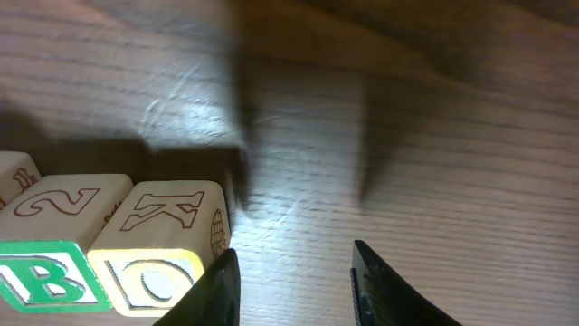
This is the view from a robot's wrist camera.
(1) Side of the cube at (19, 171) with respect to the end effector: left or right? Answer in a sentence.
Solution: To line up with the cube at (19, 171), the gripper must shift left.
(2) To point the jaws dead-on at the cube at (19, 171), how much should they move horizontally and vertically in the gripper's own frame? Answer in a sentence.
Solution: In the end effector's frame, pointing the fingers straight at the cube at (19, 171) calls for a shift of 82mm left and 31mm up.
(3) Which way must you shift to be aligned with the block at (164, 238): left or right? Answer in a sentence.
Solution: Compared with the jaws, the block at (164, 238) is off to the left.
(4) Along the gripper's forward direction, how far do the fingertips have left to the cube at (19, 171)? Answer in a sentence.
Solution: Along the tool axis, the cube at (19, 171) sits beyond the tool tip by 7mm.
